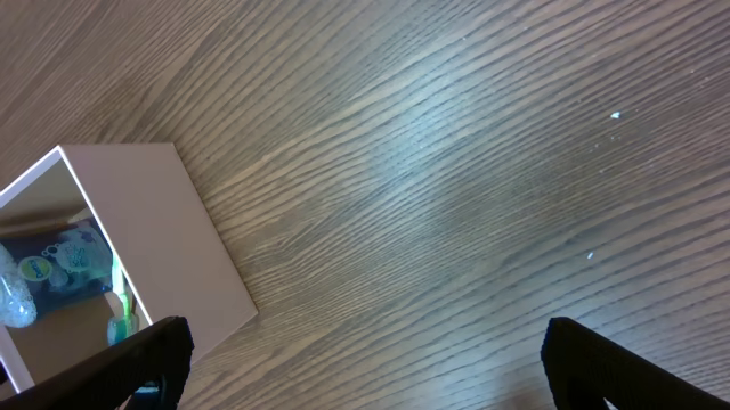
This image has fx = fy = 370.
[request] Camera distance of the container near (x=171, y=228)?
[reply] 12.2 in
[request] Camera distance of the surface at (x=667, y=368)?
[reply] 10.1 in
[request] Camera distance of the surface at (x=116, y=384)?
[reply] 2.7 in
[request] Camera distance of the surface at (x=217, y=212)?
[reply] 13.9 in
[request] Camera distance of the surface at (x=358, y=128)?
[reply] 11.7 in
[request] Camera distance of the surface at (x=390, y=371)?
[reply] 12.7 in
